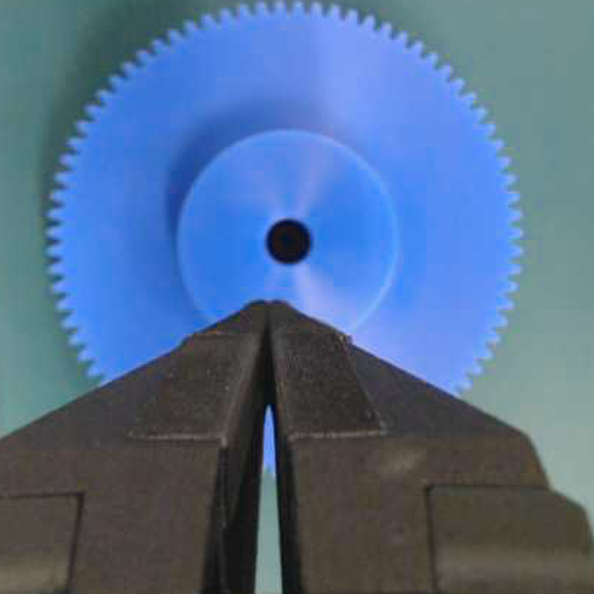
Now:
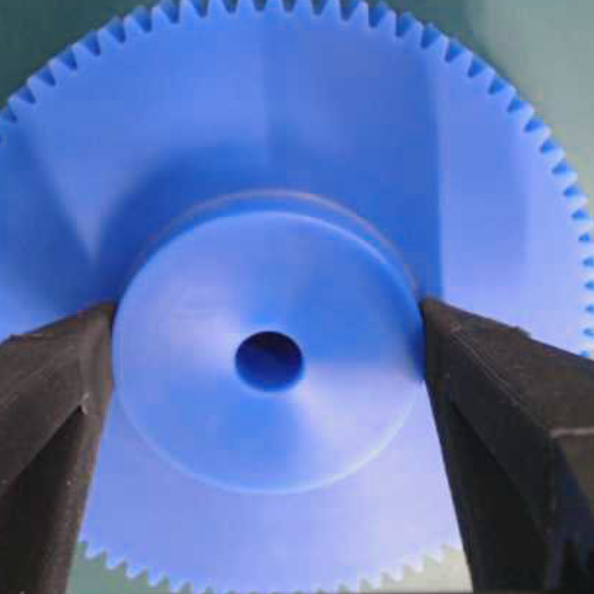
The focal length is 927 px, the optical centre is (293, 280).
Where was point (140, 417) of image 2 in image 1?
[196, 273]
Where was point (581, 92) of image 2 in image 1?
[497, 89]
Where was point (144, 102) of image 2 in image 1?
[212, 65]
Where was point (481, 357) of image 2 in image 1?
on the gripper
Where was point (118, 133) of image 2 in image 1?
[193, 84]
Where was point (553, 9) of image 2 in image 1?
[474, 35]
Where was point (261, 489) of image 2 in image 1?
hidden
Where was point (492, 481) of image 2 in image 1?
on the gripper
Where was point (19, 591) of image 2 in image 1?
on the gripper
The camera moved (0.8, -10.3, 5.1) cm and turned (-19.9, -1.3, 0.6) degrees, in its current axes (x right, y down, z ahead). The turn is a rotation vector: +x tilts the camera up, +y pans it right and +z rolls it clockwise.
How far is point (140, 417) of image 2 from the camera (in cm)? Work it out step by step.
Same point in image 1: (196, 273)
Lens distortion: small
Corrected for the turn = (196, 273) rotated by (19.9, 1.3, -0.6) degrees = (210, -62)
Shift in y = -62 − 417 = -479 px
Pixels from centre = -62 − 280 = -342 px
Depth = (focal length × move down − pixels from centre × move ahead) ÷ shift = (927 × (-10.3) − (-342) × 5.1) ÷ (-479) = (-9548.1 − (-1744.2)) ÷ (-479) = -7803.9 ÷ (-479) = 16.3 cm
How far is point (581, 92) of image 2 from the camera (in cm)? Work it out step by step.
Same point in image 1: (497, 89)
Lens distortion: small
Corrected for the turn = (497, 89) rotated by (19.9, 1.3, -0.6) degrees = (548, -294)
Shift in y = -294 − 92 = -386 px
Pixels from centre = -294 − 280 = -574 px
Depth = (focal length × move down − pixels from centre × move ahead) ÷ shift = (927 × (-10.3) − (-574) × 5.1) ÷ (-386) = (-9548.1 − (-2927.4)) ÷ (-386) = -6620.7 ÷ (-386) = 17.2 cm
